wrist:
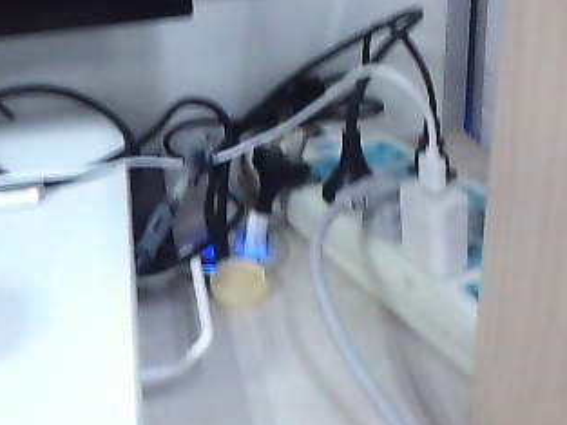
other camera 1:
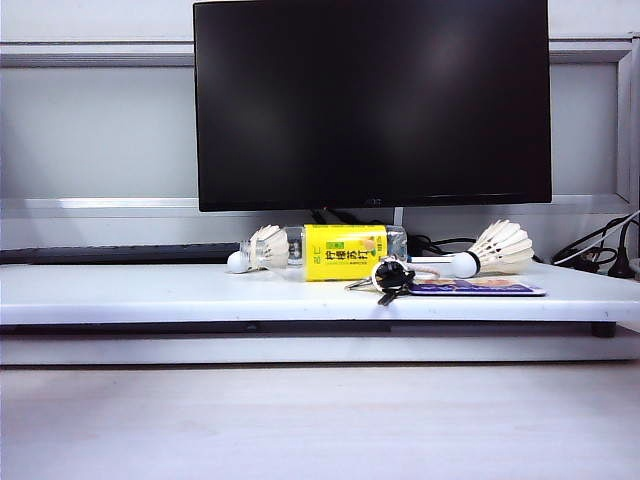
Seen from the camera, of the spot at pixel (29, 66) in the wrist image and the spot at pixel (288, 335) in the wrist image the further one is the spot at pixel (29, 66) in the wrist image.
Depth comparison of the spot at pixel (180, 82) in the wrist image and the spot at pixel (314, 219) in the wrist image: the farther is the spot at pixel (180, 82) in the wrist image.
